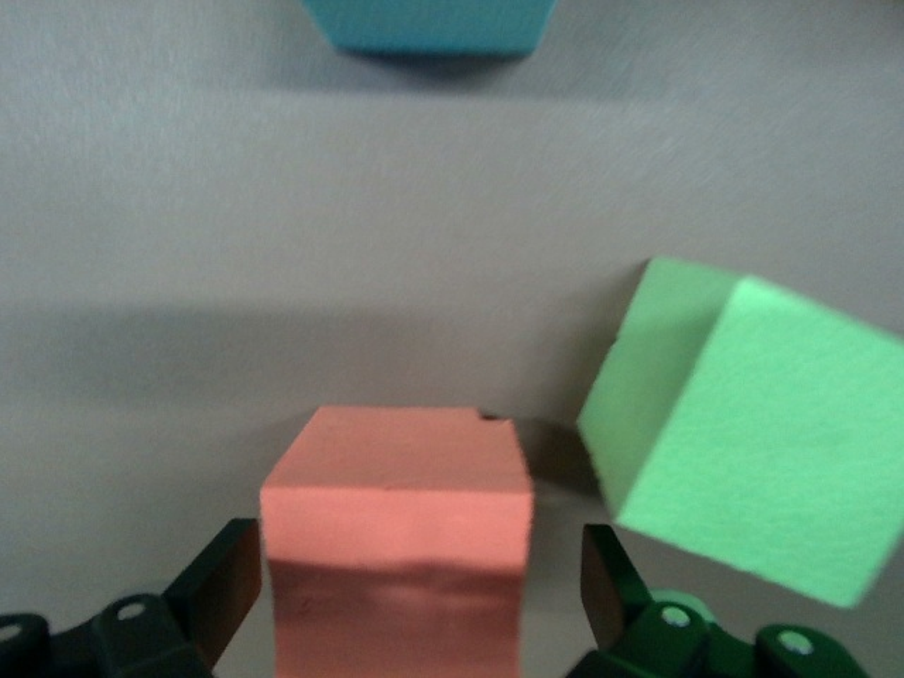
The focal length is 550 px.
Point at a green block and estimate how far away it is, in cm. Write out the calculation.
Pixel: (742, 417)
Edges: (709, 555), (807, 299)
Apparent size = sqrt((807 - 709)^2 + (555 - 299)^2) = 274 px
True size: about 5.6 cm
Distance from the camera = focal length * true size / apparent size = 550 * 5.6 / 274 = 11.2 cm
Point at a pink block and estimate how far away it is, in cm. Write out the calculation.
Pixel: (397, 509)
Edges: (266, 542), (527, 542)
Apparent size = 527 - 266 = 261 px
True size: about 5.7 cm
Distance from the camera = focal length * true size / apparent size = 550 * 5.7 / 261 = 12.0 cm
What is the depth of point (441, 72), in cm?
15.6
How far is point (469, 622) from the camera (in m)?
0.124
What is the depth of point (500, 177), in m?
0.162
